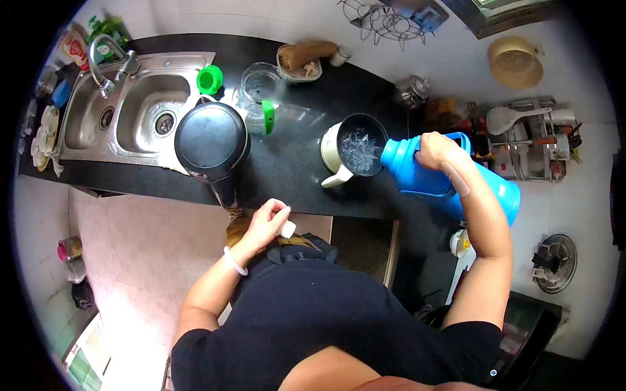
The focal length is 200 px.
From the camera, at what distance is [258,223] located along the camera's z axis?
0.380 meters

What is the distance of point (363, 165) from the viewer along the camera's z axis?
0.581m

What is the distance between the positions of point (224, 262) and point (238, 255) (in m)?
0.032

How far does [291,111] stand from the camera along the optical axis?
60.5cm

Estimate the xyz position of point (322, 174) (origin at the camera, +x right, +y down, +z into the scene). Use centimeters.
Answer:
(0.8, -7.4, 61.6)

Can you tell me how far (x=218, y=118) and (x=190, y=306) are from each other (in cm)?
32.3

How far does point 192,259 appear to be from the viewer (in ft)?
3.560

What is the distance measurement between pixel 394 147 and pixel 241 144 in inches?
13.30

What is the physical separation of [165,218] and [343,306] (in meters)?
1.356

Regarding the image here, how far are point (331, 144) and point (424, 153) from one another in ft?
0.877

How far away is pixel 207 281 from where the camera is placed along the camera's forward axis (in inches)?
12.06

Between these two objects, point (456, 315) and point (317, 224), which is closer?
point (456, 315)

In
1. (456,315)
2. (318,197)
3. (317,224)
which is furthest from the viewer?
(317,224)

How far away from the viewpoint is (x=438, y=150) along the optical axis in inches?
11.55

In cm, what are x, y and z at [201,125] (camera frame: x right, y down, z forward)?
(-19.1, -11.8, 26.4)

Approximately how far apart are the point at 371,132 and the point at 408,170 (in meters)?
0.221

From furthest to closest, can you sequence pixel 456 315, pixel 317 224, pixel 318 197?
pixel 317 224, pixel 318 197, pixel 456 315

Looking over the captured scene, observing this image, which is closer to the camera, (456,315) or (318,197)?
(456,315)

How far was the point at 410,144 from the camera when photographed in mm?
420

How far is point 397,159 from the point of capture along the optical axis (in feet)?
1.413

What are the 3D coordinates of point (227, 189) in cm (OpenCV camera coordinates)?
(-15.0, -1.5, 30.1)

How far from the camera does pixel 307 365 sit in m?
0.144
